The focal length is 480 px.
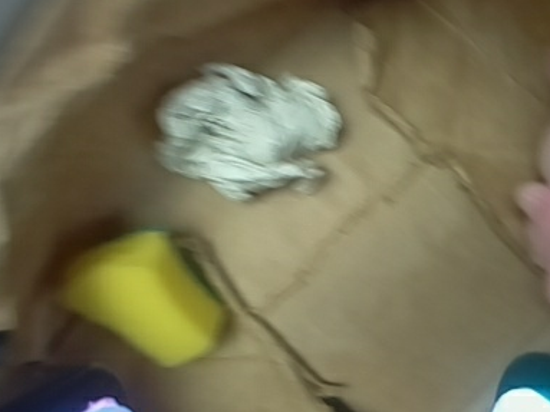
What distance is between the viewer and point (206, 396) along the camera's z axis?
0.719 feet

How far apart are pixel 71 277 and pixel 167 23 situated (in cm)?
10.6

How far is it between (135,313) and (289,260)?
0.071m

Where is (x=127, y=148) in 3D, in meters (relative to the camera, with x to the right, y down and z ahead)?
(-0.064, -0.025, 0.209)

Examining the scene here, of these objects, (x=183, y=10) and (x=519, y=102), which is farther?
(x=519, y=102)

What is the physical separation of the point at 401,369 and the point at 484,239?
0.227 ft

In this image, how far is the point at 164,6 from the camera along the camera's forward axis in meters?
0.146

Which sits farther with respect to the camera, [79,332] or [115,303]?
[79,332]

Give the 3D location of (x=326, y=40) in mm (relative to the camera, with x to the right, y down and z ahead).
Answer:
(24, -76, 219)

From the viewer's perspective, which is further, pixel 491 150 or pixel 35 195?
pixel 491 150

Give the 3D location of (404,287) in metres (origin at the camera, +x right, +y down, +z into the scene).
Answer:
(0.057, 0.036, 0.208)

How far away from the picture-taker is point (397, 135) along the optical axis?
0.212m

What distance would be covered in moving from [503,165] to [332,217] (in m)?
0.079

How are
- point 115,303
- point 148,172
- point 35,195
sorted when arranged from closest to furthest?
point 35,195
point 115,303
point 148,172

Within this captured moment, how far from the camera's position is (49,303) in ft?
0.705

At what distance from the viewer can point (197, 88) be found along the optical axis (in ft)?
0.635

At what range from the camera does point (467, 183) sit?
8.02 inches

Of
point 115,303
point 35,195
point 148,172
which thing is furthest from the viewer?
point 148,172

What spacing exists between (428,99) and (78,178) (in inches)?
6.05

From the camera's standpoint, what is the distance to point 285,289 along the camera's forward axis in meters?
0.216

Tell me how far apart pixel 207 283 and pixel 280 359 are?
0.048 meters

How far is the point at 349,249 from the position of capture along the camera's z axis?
21.2 centimetres

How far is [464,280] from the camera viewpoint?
8.02 inches
